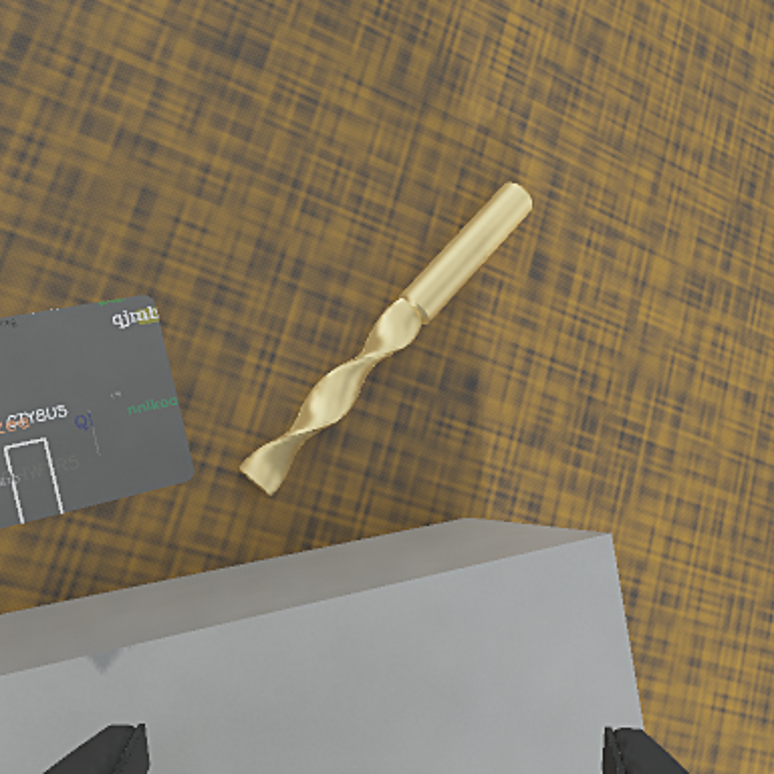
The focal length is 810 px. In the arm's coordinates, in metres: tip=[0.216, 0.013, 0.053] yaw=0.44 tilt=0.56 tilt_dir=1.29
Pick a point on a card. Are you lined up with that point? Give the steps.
Card: pixel (39, 418)
Spot straight below the gripper: (337, 709)
Gap right in the picture ≈ -0.061 m
Gap up in the picture ≈ 0.061 m
Picture right, in the arm's axes = (cos(yaw), sin(yaw)) = (cos(0.44), sin(0.44)) = (0.905, 0.426)
Picture up, in the arm's axes = (-sin(yaw), cos(yaw)) = (-0.426, 0.905)
Move = gap right · picture right + gap up · picture up = -0.061 · (0.905, 0.426) + 0.061 · (-0.426, 0.905) = (-0.081, 0.029) m
Goal = tip + move = (0.216, 0.013) + (-0.081, 0.029) = (0.135, 0.042) m
Distance to move = √((-0.081)² + 0.029²) = 0.086 m
Lined up (within 0.02 m)? 0.086 ≥ 0.02, so no
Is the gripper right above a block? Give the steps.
Block: pixel (305, 664)
Spot straight below the gripper: (337, 709)
Gap right in the picture ≈ -0.007 m
Gap up in the picture ≈ 0.009 m
Picture right, in the arm's axes = (cos(yaw), sin(yaw)) = (cos(0.44), sin(0.44)) = (0.905, 0.426)
Picture up, in the arm's axes = (-sin(yaw), cos(yaw)) = (-0.426, 0.905)
Move = gap right · picture right + gap up · picture up = -0.007 · (0.905, 0.426) + 0.009 · (-0.426, 0.905) = (-0.010, 0.005) m
Goal = tip + move = (0.216, 0.013) + (-0.010, 0.005) = (0.206, 0.018) m
Distance to move = √((-0.010)² + 0.005²) = 0.011 m
Lined up (within 0.02 m)? 0.011 < 0.02, so yes
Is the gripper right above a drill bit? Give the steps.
Drill bit: pixel (394, 331)
Spot straight below the gripper: (337, 709)
Gap right in the picture ≈ 0.035 m
Gap up in the picture ≈ 0.089 m
Picture right, in the arm's axes = (cos(yaw), sin(yaw)) = (cos(0.44), sin(0.44)) = (0.905, 0.426)
Picture up, in the arm's axes = (-sin(yaw), cos(yaw)) = (-0.426, 0.905)
Move = gap right · picture right + gap up · picture up = 0.035 · (0.905, 0.426) + 0.089 · (-0.426, 0.905) = (-0.006, 0.095) m
Goal = tip + move = (0.216, 0.013) + (-0.006, 0.095) = (0.210, 0.108) m
Distance to move = √((-0.006)² + 0.095²) = 0.095 m
Lined up (within 0.02 m)? 0.095 ≥ 0.02, so no
